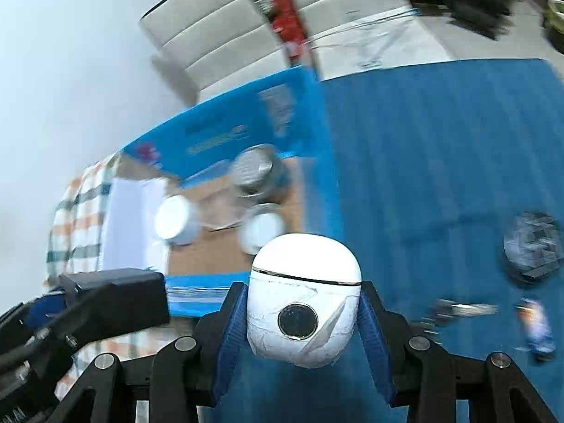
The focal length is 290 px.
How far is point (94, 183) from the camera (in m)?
0.485
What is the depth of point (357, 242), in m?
0.321
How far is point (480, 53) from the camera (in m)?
1.034
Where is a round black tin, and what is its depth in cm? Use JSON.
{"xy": [533, 249], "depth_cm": 22.9}
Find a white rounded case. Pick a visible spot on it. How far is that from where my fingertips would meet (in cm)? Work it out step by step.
Where the fingertips would meet: at (302, 294), depth ≈ 12.9 cm
White rounded case: at (303, 306), depth ≈ 10.8 cm
Ahead = object depth − fingertip depth = 10.8 − 12.9 = -2.1 cm
Right of the fingertips ≈ 0.0 cm
Down from the fingertips ≈ -0.1 cm
Distance = √(ahead² + right² + down²) = √((-2.1)² + 0.0² + (-0.1)²) = 2.1 cm
